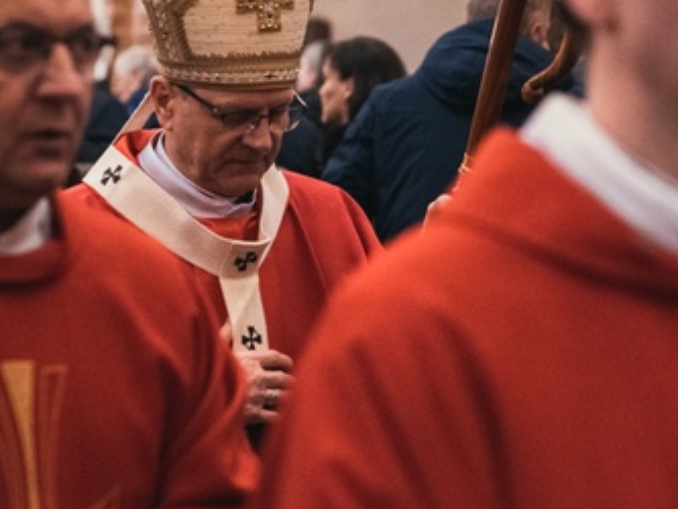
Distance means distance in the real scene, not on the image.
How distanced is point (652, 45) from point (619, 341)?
23cm

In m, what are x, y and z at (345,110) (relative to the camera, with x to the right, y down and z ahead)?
(0.02, -0.48, 6.81)

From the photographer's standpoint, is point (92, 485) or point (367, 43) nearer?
point (92, 485)

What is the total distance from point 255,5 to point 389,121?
4.70ft

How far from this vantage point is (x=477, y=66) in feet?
16.0

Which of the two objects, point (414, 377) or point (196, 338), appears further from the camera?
point (196, 338)

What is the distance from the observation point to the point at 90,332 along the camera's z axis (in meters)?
2.22

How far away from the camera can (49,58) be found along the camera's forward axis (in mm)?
2120

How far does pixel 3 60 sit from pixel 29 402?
0.36 m

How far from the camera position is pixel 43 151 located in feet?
6.95

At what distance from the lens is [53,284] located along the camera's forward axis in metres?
2.22

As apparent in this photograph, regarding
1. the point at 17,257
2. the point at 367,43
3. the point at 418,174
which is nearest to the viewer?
the point at 17,257

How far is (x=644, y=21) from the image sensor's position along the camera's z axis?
5.11ft

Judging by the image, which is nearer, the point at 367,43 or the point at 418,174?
the point at 418,174

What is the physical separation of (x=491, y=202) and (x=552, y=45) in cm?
353

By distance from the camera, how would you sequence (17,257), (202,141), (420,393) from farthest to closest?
(202,141) > (17,257) > (420,393)

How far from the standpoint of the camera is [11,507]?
2138mm

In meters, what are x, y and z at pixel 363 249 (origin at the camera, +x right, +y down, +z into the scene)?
(0.04, -0.01, 3.63)

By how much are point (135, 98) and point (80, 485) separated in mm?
6035

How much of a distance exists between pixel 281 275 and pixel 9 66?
148 cm

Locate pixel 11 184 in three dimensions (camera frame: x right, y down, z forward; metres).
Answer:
(-0.34, -0.07, 2.11)

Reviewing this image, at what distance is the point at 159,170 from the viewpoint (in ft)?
11.5

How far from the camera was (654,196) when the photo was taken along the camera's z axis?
1557 millimetres
